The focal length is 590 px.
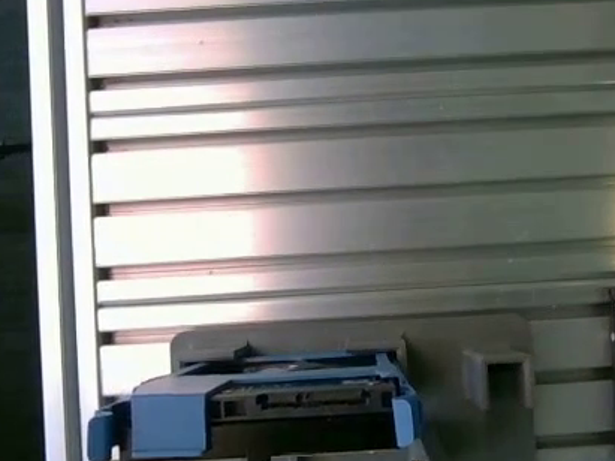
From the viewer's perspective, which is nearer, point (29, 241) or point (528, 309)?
point (528, 309)

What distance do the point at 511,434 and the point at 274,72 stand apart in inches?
10.50

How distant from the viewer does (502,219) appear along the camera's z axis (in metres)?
0.359

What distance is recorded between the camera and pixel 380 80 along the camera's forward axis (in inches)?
14.73

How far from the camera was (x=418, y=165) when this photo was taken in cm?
36.7

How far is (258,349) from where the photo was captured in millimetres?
359

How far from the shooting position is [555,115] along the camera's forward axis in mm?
362

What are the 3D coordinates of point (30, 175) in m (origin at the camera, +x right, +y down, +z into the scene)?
(-0.559, -0.109, 1.262)

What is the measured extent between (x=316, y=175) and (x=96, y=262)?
0.147 m

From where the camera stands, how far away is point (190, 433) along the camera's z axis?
205 mm

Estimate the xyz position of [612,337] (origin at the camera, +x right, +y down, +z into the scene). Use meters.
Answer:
(0.186, 0.065, 0.340)

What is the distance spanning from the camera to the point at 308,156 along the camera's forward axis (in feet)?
1.226

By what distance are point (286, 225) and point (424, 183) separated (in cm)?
8.9

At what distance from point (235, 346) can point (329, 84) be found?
17.1 cm

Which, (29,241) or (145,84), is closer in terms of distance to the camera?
(145,84)

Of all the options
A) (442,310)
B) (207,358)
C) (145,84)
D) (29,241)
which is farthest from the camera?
(29,241)

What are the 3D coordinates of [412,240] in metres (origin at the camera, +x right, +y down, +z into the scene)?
(0.065, 0.006, 0.363)

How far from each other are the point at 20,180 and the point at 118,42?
0.987m

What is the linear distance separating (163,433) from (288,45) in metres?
0.258

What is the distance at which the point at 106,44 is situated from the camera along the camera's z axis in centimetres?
39.2

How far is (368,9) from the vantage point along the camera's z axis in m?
0.379

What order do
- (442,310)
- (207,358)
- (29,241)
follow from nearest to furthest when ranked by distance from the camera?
1. (207,358)
2. (442,310)
3. (29,241)
